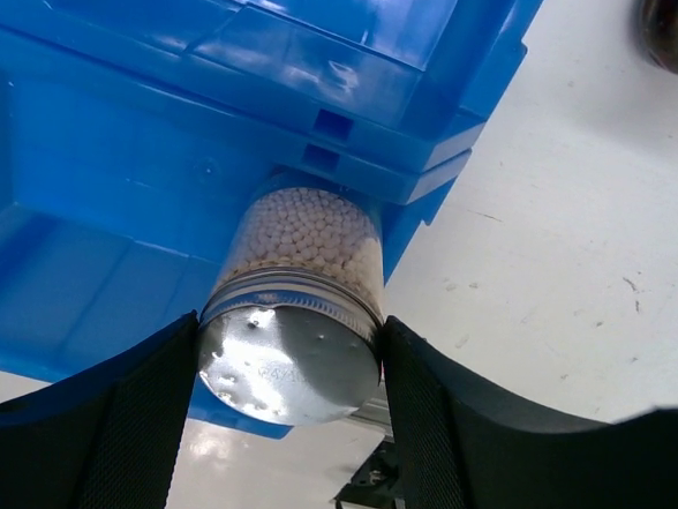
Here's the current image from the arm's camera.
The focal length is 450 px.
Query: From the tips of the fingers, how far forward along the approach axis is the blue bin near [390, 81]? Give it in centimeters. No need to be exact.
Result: about 10 centimeters
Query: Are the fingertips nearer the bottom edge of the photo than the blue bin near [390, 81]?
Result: yes
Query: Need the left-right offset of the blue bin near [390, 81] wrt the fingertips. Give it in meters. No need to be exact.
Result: 0.04 meters to the right
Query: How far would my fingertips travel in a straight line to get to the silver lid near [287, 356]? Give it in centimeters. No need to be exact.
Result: about 2 centimeters
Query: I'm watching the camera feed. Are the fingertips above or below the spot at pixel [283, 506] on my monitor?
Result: above
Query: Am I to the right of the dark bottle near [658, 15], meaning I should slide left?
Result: no
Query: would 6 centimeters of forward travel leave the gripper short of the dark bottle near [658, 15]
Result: yes
